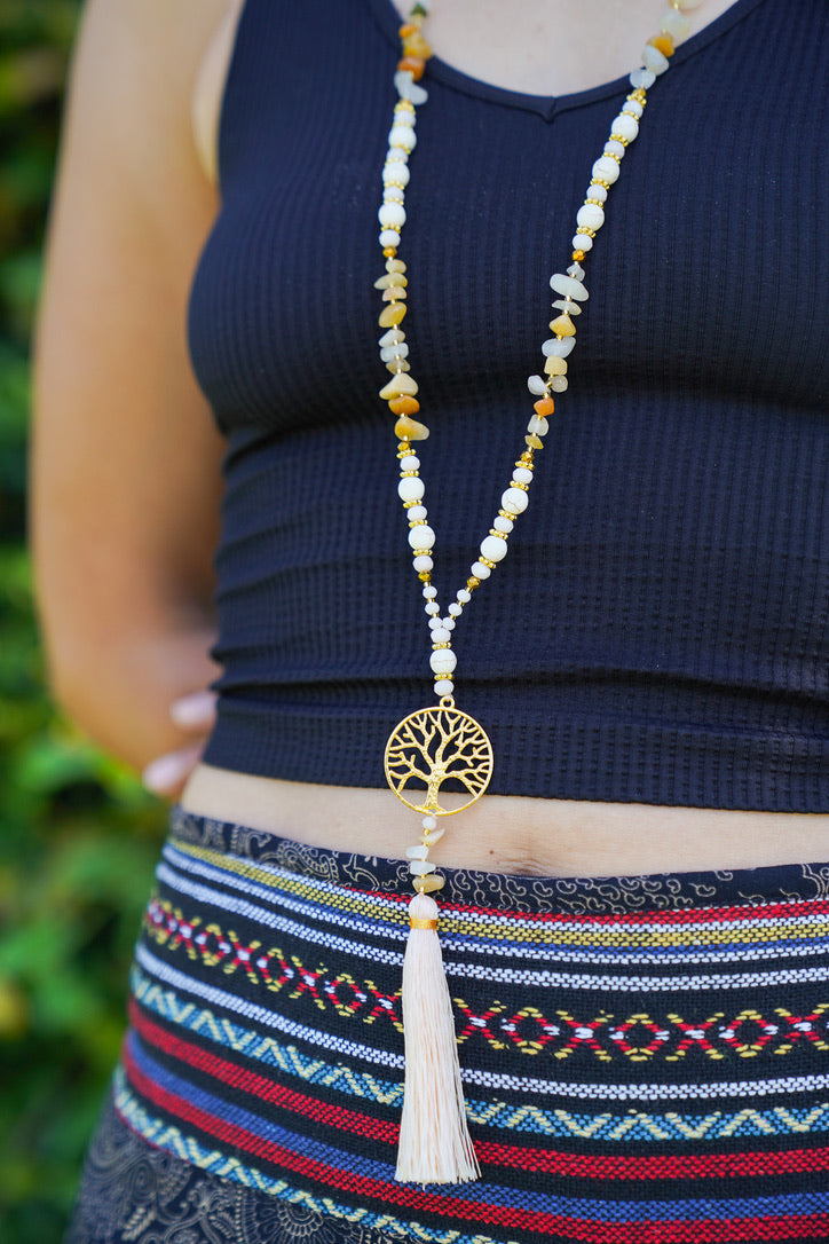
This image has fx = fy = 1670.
The real-world width of the gold circular pendant is close to 0.03m.
At full length, the cream tassel measures close to 0.08m.
